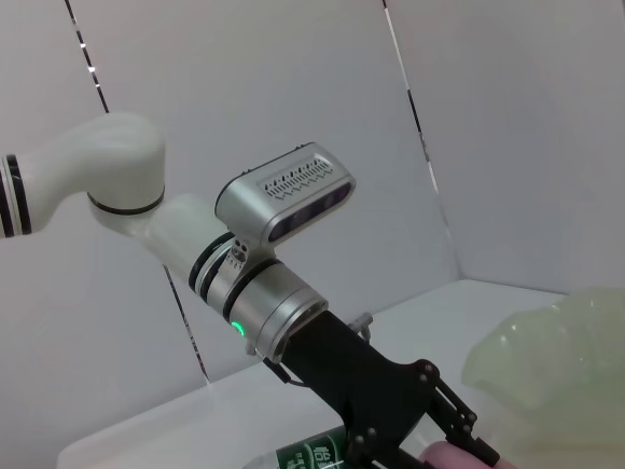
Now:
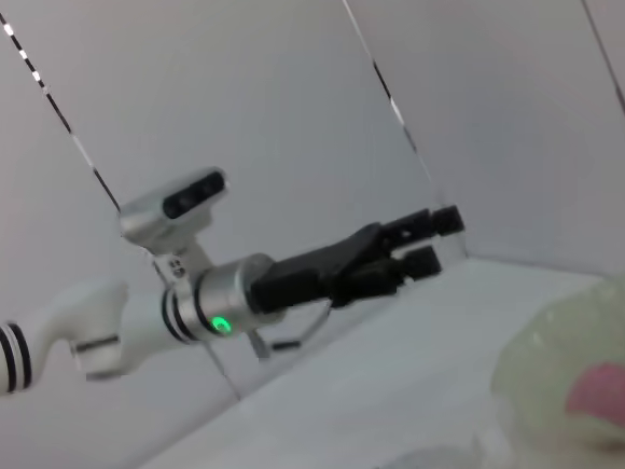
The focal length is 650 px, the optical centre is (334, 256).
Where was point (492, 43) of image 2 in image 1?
[522, 46]
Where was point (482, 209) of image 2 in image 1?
[484, 226]
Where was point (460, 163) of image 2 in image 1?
[469, 176]
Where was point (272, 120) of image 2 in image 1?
[289, 105]
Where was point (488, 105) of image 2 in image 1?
[508, 112]
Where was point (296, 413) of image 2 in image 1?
[267, 396]
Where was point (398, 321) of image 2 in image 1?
[383, 327]
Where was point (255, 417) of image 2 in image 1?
[222, 399]
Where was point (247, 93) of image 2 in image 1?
[269, 74]
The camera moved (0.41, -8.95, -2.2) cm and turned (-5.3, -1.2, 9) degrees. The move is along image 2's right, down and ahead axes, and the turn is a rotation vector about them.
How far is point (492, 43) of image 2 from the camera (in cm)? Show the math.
In image 1: (522, 46)
Lens distortion: small
Without the rotation = (522, 46) rotated by (5.3, 1.2, -9) degrees = (503, -53)
Disparity in y = -53 − 43 = -96 px
Pixels from centre = -53 − 256 = -309 px
Depth = (focal length × move down − pixels from centre × move ahead) / disparity = (650 × (-8.95) − (-309) × (-2.2)) / (-96) = (-5817.5 − 679.8) / (-96) = -6497.3 / (-96) = 67.7 cm
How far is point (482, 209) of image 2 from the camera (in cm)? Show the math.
In image 1: (484, 226)
Lens distortion: small
Without the rotation = (484, 226) rotated by (5.3, 1.2, -9) degrees = (489, 141)
Disparity in y = 141 − 209 = -68 px
Pixels from centre = 141 − 256 = -115 px
Depth = (focal length × move down − pixels from centre × move ahead) / disparity = (650 × (-8.95) − (-115) × (-2.2)) / (-68) = (-5817.5 − 253) / (-68) = -6070.5 / (-68) = 89.3 cm
